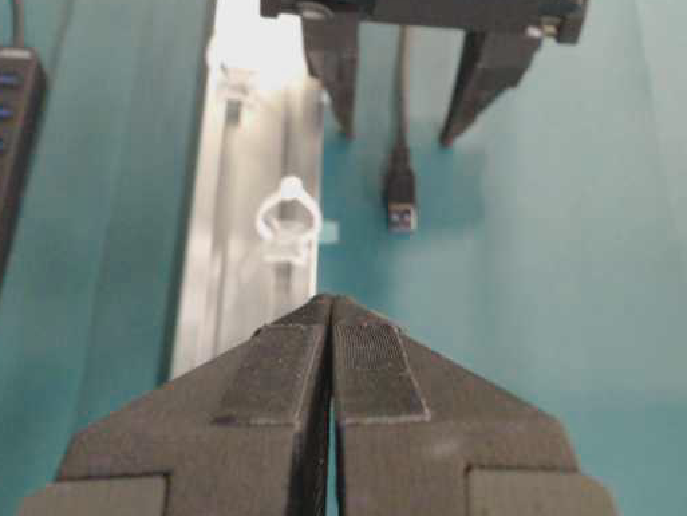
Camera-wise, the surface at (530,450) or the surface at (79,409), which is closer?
the surface at (530,450)
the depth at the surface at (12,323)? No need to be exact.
39 centimetres
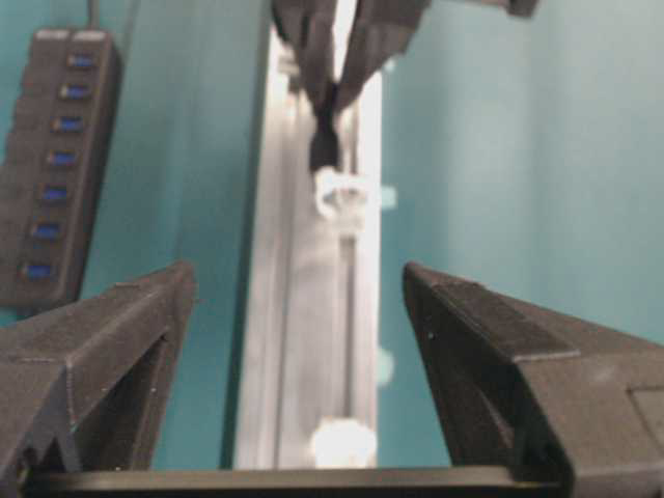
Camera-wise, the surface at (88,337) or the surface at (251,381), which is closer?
the surface at (88,337)
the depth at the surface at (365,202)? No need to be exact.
32 centimetres
